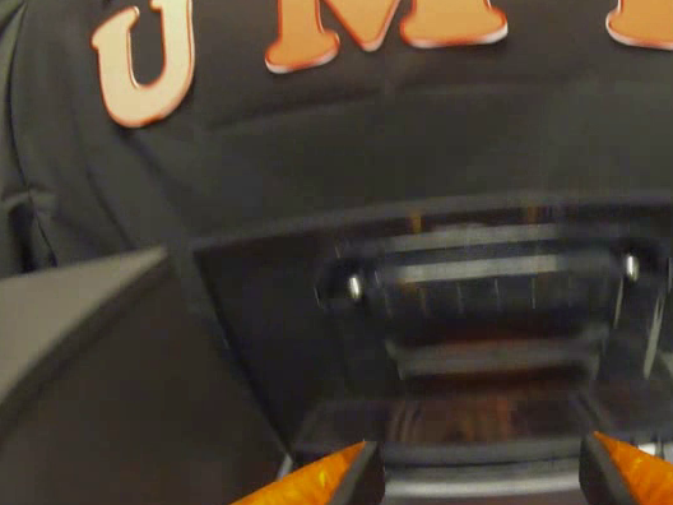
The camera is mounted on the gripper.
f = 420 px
The surface at (168, 249) appears at a camera distance of 90 centimeters.
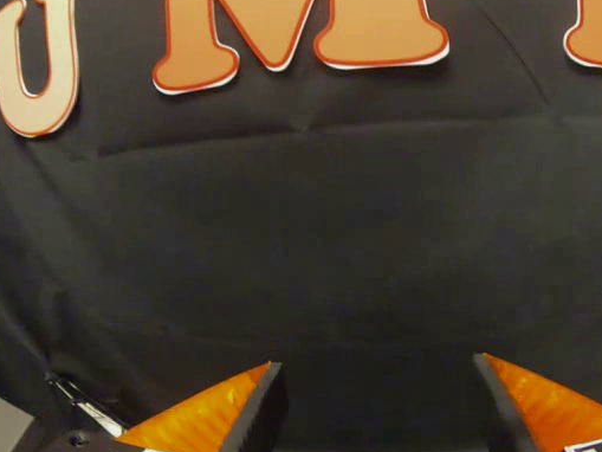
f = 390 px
The surface at (525, 244) appears at a camera distance of 49 centimeters.
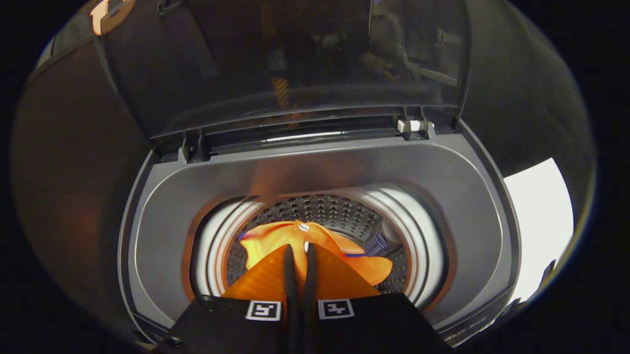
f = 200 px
The surface at (185, 98) appears at a camera distance of 19 centimeters.
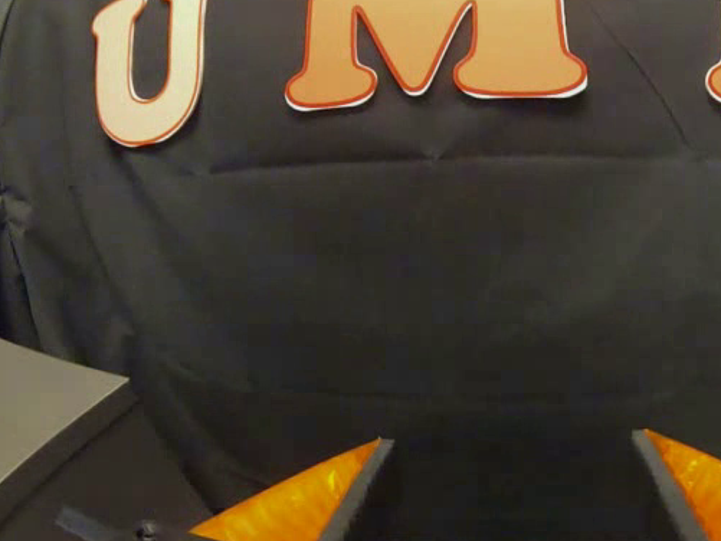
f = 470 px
The surface at (344, 269) appears at a camera distance of 66 centimeters.
